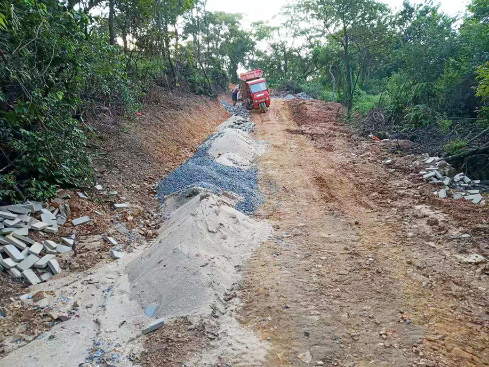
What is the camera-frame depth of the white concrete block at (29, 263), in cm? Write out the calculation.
Opposite edges: (19, 270), (36, 256)
Physical size across the line of sight ≈ 33.1 cm
Size in the image = √((36 - 19)² + (270 - 256)²) = 22 px
Focal length ≈ 290 px
Distance from the camera = focal length · physical size / size in the image = 290 · 33.1 / 22 = 436.3 cm
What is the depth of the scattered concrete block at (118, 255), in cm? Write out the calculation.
Opposite edges: (110, 251), (125, 254)
Physical size across the line of sight ≈ 25.5 cm
Size in the image = √((125 - 110)² + (254 - 251)²) = 15 px
Distance from the camera = focal length · physical size / size in the image = 290 · 25.5 / 15 = 493.0 cm
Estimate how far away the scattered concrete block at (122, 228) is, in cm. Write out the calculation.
Opposite edges: (117, 223), (126, 233)
Physical size across the line of sight ≈ 25.6 cm
Size in the image = √((126 - 117)² + (233 - 223)²) = 13 px
Distance from the camera = focal length · physical size / size in the image = 290 · 25.6 / 13 = 571.1 cm
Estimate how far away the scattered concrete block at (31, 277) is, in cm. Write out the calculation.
Opposite edges: (24, 269), (37, 283)
Physical size across the line of sight ≈ 27.2 cm
Size in the image = √((37 - 24)² + (283 - 269)²) = 19 px
Distance from the camera = focal length · physical size / size in the image = 290 · 27.2 / 19 = 415.2 cm
